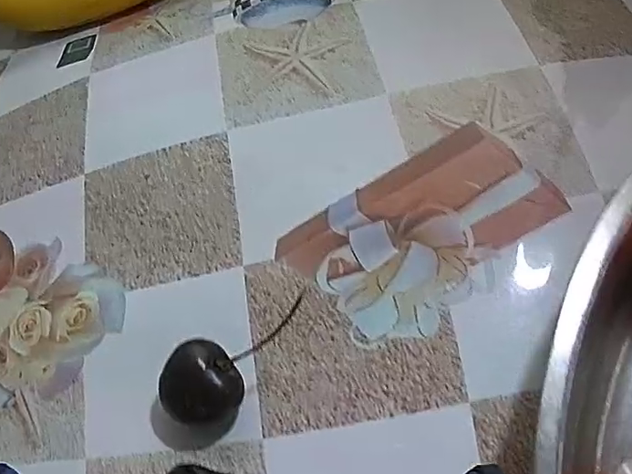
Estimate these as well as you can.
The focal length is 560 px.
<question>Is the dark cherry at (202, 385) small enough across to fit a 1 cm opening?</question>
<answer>no</answer>
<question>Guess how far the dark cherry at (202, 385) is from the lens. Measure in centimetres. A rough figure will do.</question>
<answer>17 cm</answer>
